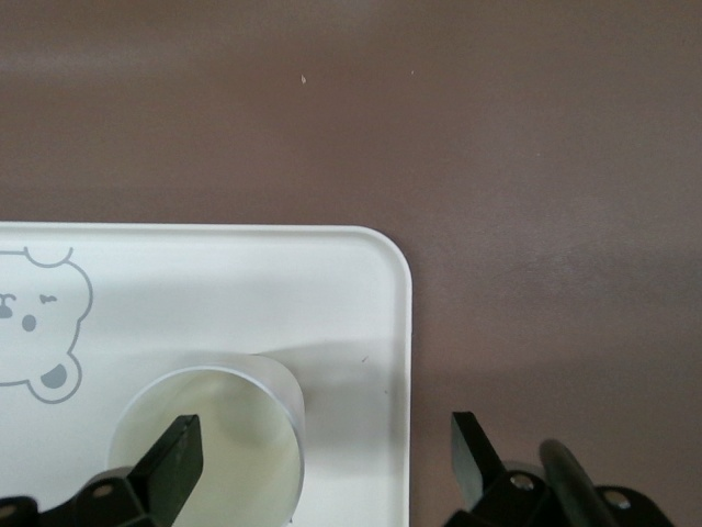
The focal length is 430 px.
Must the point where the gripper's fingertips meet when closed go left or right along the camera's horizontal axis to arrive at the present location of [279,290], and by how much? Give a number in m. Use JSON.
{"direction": "left", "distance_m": 0.032}

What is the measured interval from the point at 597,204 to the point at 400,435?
0.177 meters

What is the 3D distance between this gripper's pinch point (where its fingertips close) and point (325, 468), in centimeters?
9.5

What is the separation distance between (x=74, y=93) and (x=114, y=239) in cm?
9.2

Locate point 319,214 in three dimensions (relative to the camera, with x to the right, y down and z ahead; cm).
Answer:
(-2.0, -3.0, 24.9)

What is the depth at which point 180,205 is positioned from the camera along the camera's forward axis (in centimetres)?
24.9

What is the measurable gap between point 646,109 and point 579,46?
0.055 meters

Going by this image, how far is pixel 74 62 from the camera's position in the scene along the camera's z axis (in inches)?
9.90

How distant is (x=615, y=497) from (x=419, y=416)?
15.6 centimetres

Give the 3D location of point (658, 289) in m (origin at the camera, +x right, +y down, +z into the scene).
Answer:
(0.179, 0.014, 0.247)

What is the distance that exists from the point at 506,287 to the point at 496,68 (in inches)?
5.13

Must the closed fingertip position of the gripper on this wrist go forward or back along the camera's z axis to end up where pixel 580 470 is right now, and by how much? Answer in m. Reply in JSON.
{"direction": "back", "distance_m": 0.059}

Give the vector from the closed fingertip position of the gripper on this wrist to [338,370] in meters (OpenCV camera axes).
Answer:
(0.002, 0.000, 0.078)

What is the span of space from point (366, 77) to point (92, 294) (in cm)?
20.5

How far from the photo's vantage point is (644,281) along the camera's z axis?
247mm

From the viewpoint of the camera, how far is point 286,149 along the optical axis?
0.250m

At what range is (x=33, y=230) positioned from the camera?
9.66 inches

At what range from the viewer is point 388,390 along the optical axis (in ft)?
0.792

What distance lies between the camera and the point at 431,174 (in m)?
0.250

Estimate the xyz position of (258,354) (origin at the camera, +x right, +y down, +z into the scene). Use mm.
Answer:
(-54, 51, 243)

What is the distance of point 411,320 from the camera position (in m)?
0.246

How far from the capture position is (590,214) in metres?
0.249
